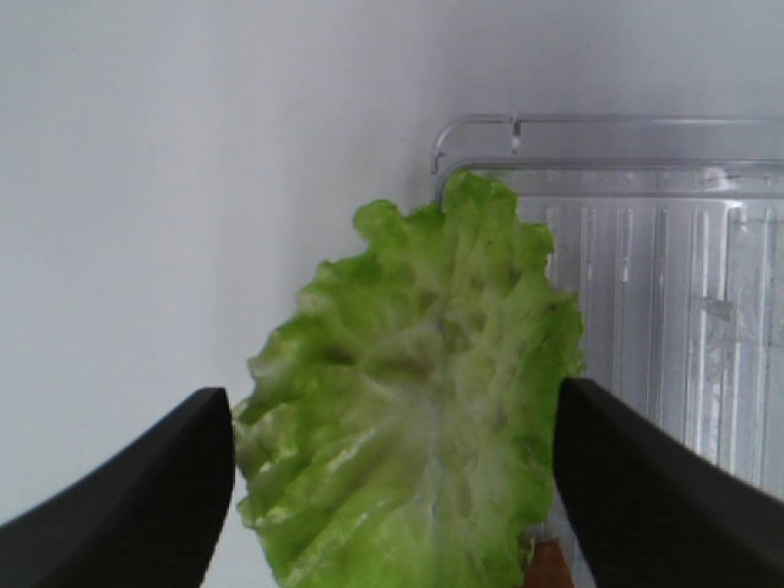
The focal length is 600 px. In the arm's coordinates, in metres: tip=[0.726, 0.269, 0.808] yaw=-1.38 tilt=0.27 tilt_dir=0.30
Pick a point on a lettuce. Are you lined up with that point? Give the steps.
Lettuce: pixel (393, 428)
Where the gripper would land: (390, 404)
Error right in the image ≈ 0.001 m
Error up in the image ≈ -0.006 m
Image right, in the arm's axes = (cos(yaw), sin(yaw)) = (cos(-1.38), sin(-1.38)) = (0.190, -0.982)
Image up, in the arm's axes = (-sin(yaw), cos(yaw)) = (0.982, 0.190)
Move = error right × image right + error up × image up = 0.001 × (0.190, -0.982) + (-0.006) × (0.982, 0.190) = (-0.006, -0.002) m
Goal = tip + move = (0.726, 0.269) + (-0.006, -0.002) = (0.720, 0.267) m
Distance to move = √((-0.006)² + (-0.002)²) = 0.006 m
Lined up (within 0.02 m)? 0.006 < 0.02, so yes
